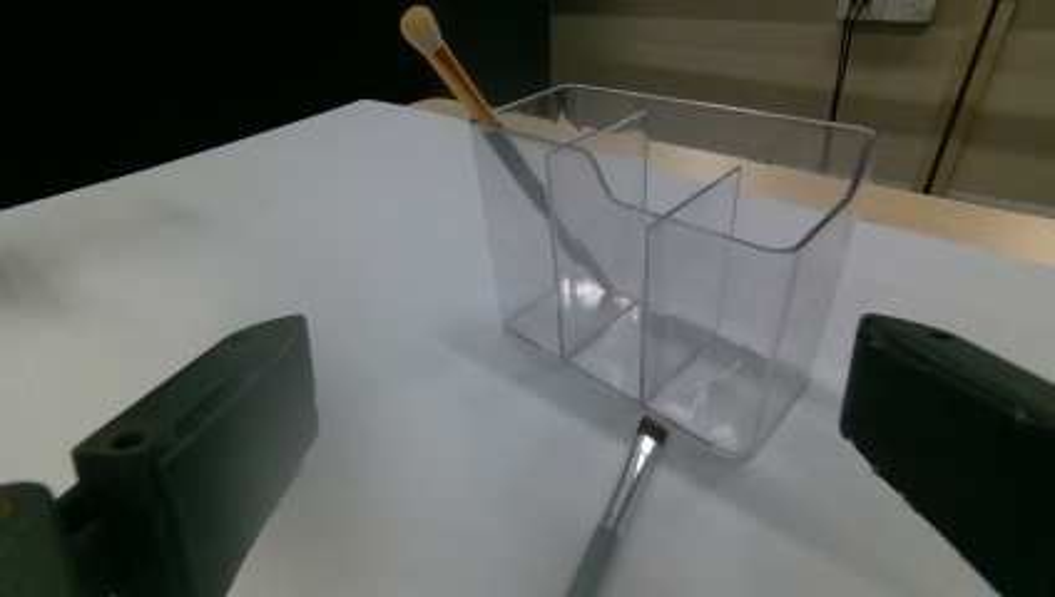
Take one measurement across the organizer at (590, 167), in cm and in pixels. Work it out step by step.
Physical size: about 11.3 cm
Edge pixels: (629, 396), (678, 101)
Apparent size = sqrt((678 - 629)^2 + (396 - 101)^2) = 299 px
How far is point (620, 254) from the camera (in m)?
0.177
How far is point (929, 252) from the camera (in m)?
0.279
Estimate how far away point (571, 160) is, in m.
0.175
